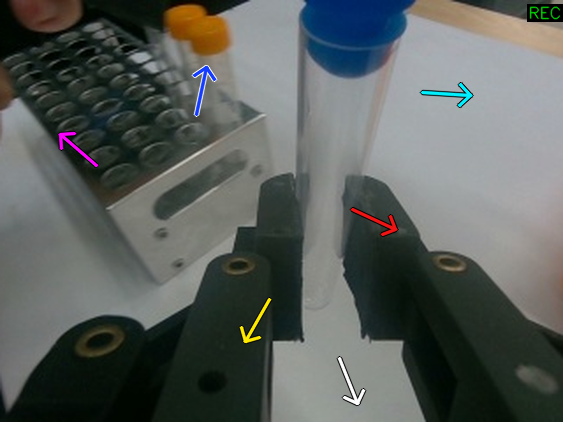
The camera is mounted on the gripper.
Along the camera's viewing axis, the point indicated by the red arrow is 0.080m out.
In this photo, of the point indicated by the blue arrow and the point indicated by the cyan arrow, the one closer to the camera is the point indicated by the blue arrow.
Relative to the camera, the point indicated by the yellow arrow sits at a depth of 0.056m.
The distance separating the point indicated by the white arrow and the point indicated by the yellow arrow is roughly 0.152m.
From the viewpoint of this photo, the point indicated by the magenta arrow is 0.240m away.
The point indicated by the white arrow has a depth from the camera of 0.182m.
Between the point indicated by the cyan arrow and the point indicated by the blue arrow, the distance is 0.244m.
